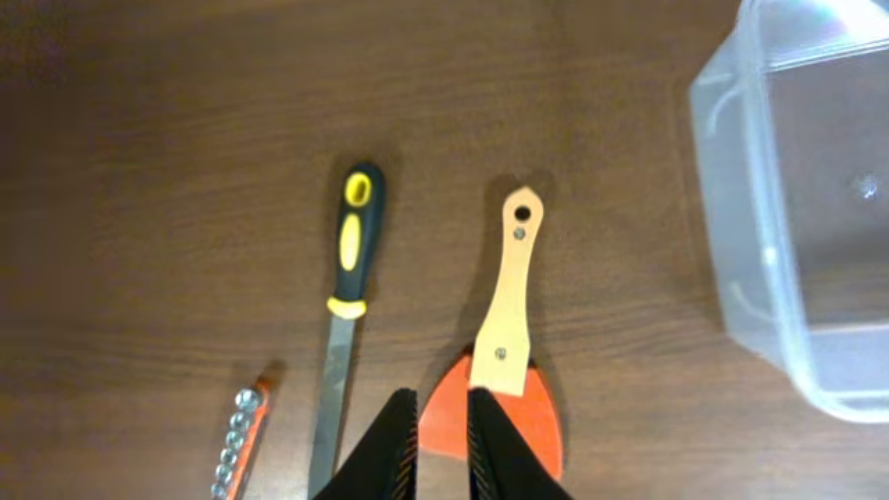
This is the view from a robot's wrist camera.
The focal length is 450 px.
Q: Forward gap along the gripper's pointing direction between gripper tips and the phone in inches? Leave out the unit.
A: Not in this picture
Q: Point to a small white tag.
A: Not visible
